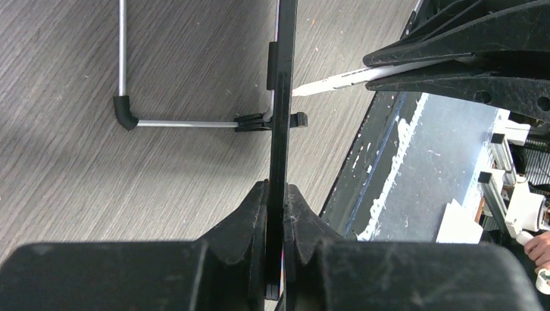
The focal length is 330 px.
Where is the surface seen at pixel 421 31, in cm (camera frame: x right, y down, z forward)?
(10.3, -8.8, 22.7)

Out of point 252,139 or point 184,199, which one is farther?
point 252,139

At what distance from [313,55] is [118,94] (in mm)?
211

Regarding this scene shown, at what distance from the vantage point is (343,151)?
1.395 ft

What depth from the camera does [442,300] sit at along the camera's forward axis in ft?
0.10

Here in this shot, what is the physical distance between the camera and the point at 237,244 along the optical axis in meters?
0.08

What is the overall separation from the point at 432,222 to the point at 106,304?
71.6 cm

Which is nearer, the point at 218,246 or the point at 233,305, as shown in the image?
the point at 233,305

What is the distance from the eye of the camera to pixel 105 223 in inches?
9.64

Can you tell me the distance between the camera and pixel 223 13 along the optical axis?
281 millimetres

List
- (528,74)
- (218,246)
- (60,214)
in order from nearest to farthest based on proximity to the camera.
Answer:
1. (218,246)
2. (528,74)
3. (60,214)

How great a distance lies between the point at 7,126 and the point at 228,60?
0.17 metres

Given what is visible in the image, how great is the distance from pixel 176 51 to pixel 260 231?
8.34 inches

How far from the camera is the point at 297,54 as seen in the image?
345 millimetres

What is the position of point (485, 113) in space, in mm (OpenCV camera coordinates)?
(511, -101, 780)

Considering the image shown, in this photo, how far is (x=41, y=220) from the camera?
21.7cm

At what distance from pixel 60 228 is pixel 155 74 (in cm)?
12.9

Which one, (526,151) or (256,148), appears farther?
(526,151)

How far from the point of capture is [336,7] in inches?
14.72

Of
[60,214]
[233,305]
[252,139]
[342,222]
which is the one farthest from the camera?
[342,222]

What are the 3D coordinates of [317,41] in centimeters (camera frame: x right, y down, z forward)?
(4.8, -12.7, 36.3)

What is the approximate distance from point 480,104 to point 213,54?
27.98 inches

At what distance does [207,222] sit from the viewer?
30.5cm
